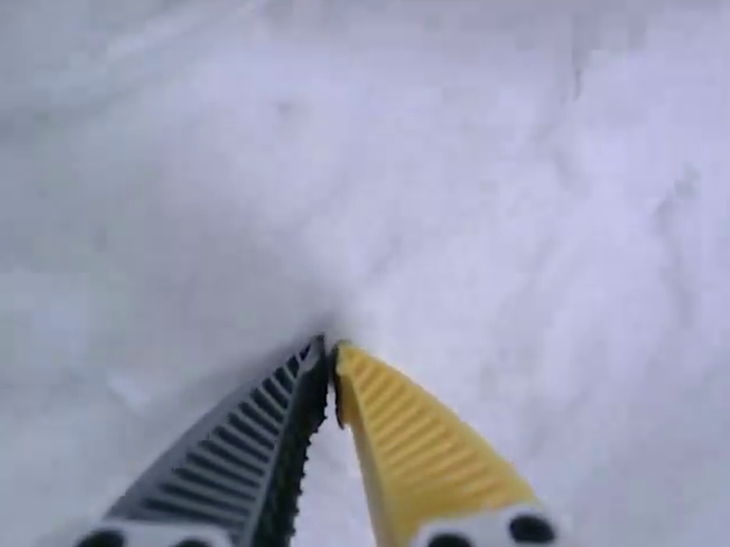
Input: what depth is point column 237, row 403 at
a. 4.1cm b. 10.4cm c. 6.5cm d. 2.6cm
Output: b
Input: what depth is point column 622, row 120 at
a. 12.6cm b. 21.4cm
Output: a
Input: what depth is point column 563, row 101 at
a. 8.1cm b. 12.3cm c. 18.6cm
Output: b
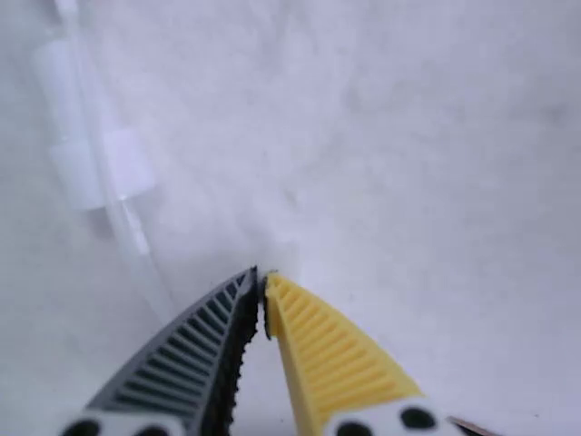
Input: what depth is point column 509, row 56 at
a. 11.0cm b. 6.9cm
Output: a
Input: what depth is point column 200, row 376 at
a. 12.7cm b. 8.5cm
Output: b
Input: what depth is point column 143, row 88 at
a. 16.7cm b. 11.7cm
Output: b
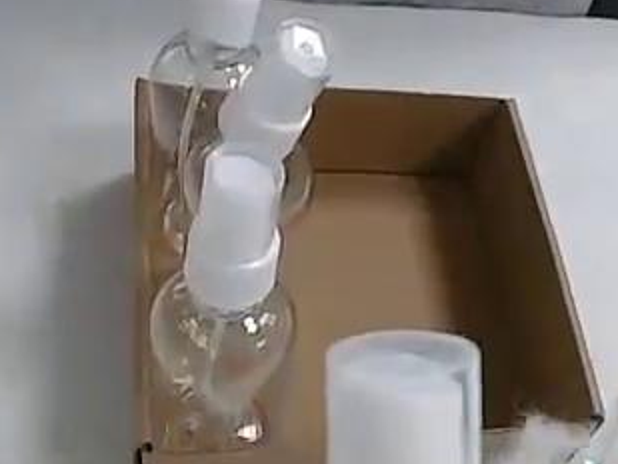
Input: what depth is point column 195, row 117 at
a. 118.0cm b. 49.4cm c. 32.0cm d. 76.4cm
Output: c
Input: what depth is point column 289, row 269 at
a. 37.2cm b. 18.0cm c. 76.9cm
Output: a
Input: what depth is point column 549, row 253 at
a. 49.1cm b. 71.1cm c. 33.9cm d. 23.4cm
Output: c
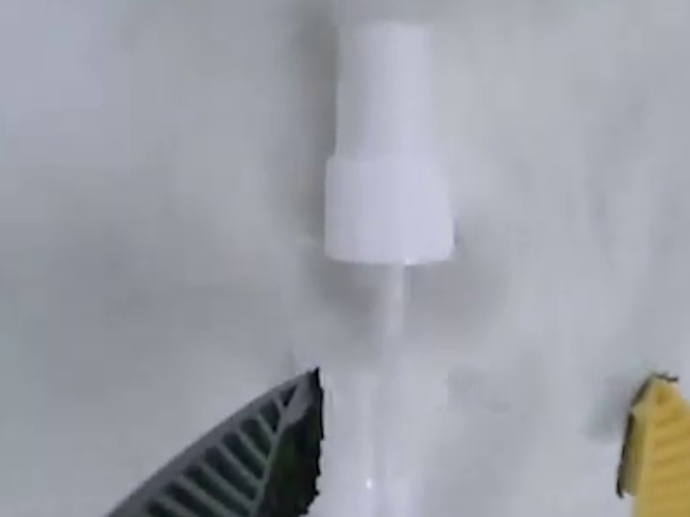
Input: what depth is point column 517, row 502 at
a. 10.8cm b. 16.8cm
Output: b
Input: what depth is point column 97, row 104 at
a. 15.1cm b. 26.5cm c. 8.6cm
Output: a
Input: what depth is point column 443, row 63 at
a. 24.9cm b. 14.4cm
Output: b
